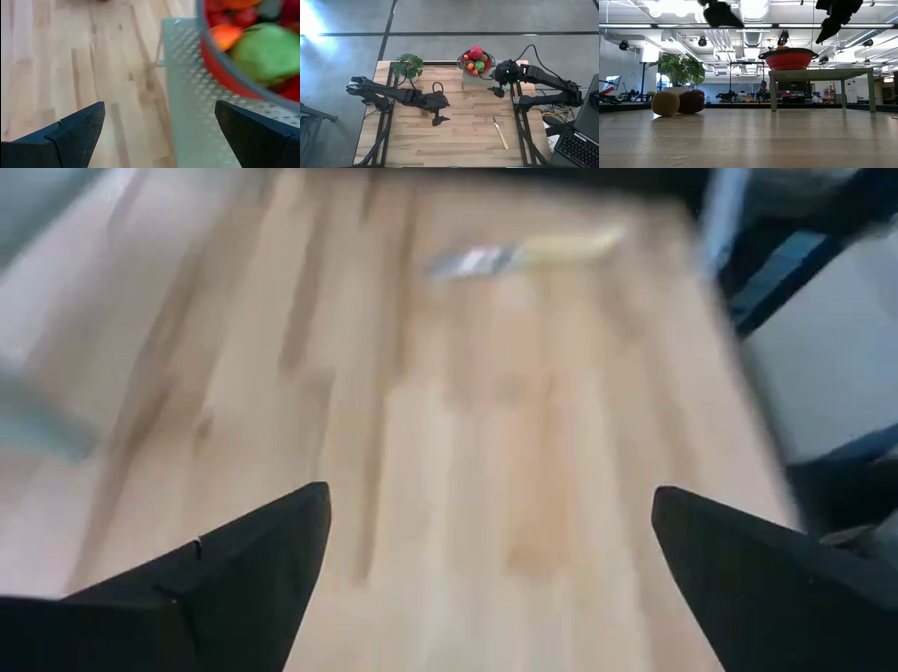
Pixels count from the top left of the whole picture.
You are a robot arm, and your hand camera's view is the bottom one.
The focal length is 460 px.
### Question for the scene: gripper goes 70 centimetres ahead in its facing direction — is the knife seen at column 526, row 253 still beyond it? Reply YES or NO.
NO

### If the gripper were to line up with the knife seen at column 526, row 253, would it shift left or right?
right

